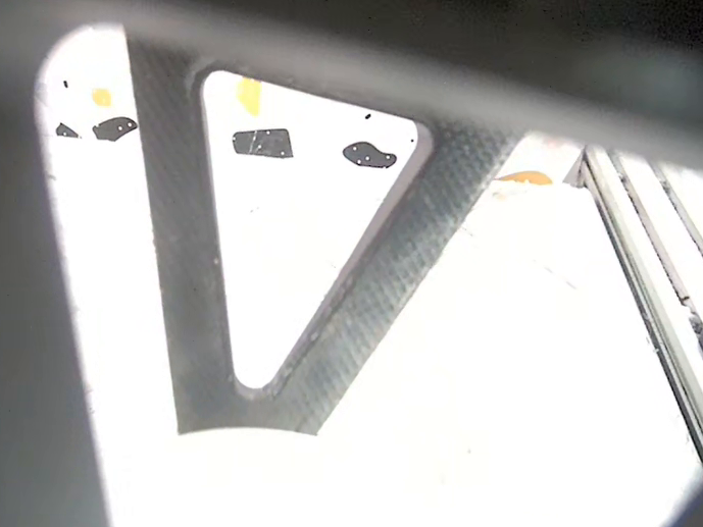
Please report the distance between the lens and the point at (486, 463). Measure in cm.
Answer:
36.3 centimetres
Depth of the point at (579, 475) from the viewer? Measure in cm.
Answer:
36.4 centimetres
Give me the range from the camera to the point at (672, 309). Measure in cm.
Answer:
45.8 centimetres
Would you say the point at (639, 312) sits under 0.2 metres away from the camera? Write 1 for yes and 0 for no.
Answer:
0
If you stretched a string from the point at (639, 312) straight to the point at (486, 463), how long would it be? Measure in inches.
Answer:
6.3 inches
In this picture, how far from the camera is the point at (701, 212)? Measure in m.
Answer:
0.544 metres
